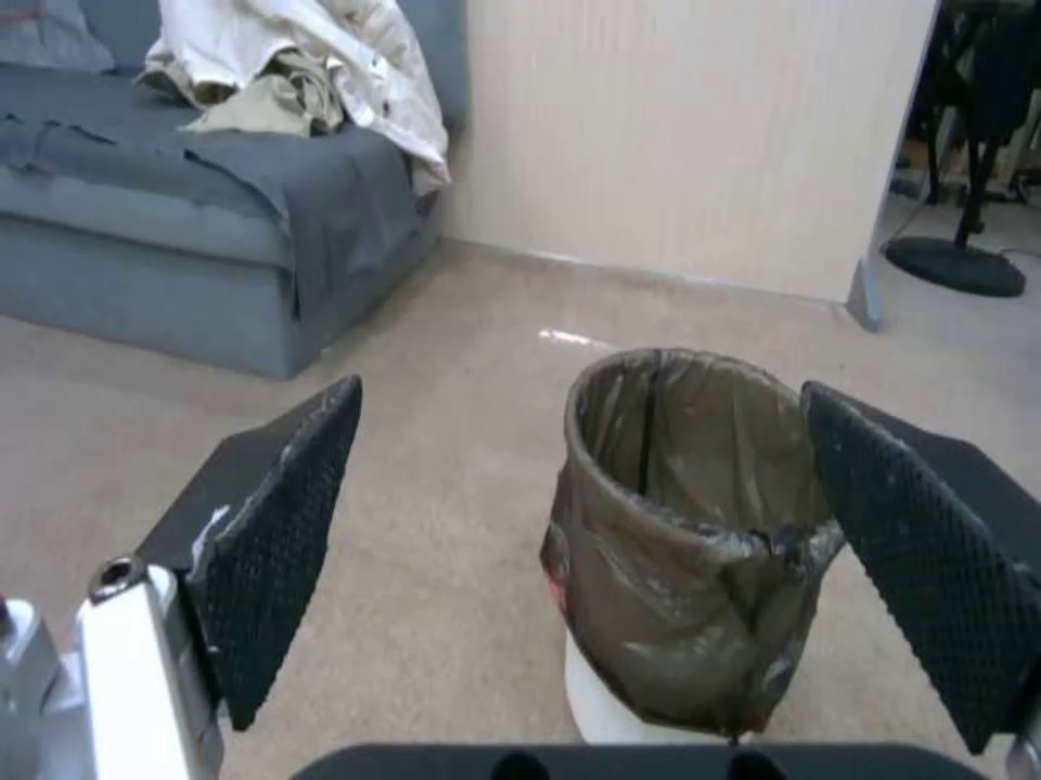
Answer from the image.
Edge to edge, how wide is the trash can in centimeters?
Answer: around 23.6 cm
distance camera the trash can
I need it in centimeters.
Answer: around 35.5 cm
